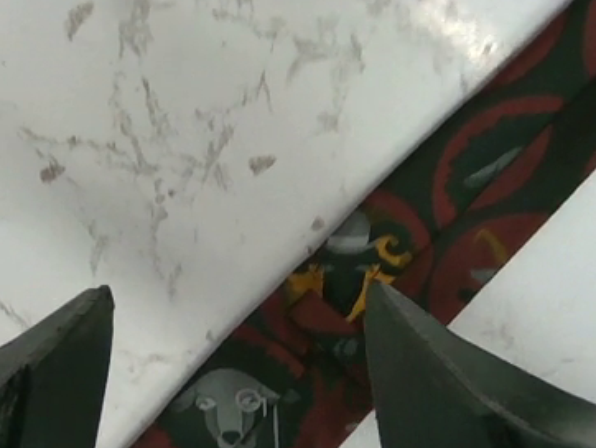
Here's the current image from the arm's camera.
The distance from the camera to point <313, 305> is 25.4 centimeters.
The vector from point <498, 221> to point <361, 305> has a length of 6.4 centimeters.
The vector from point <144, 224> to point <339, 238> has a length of 8.0 centimeters.
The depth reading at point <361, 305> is 26.6 centimeters.
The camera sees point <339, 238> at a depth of 25.8 centimeters.
